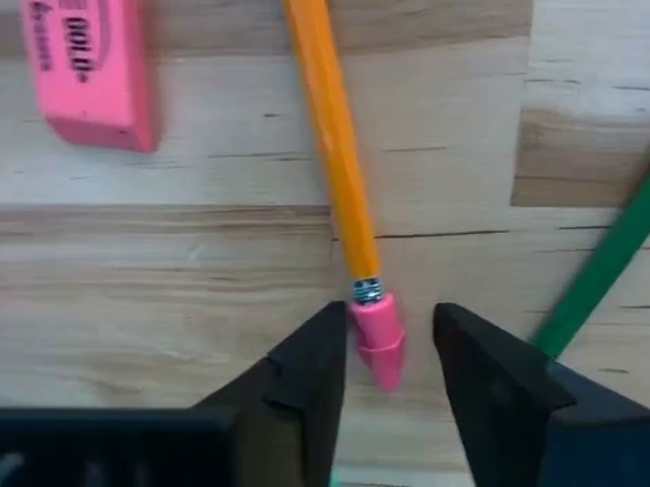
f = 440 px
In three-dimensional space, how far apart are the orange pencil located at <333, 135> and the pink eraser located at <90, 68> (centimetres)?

They're about 5.0 cm apart.

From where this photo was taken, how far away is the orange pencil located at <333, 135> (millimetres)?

The camera is 82 mm from the orange pencil located at <333, 135>.

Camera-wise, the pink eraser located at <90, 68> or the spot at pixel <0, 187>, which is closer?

That's the pink eraser located at <90, 68>.

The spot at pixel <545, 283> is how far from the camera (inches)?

Roughly 3.5 in.

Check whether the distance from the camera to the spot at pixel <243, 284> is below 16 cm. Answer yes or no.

Yes.

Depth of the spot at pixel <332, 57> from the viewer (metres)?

The depth is 0.080 m.

